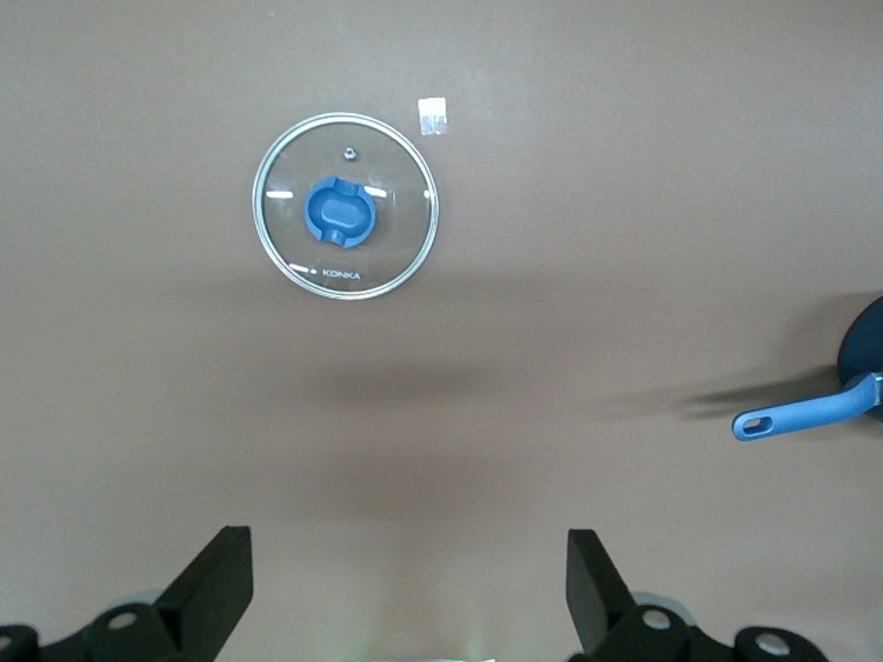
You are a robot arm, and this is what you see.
Operator: In the real world, how wide is the lid at pixel column 345, row 199?
Robot: 170 mm
Operator: What is the depth value of the handle at pixel column 860, row 396?
Robot: 510 mm
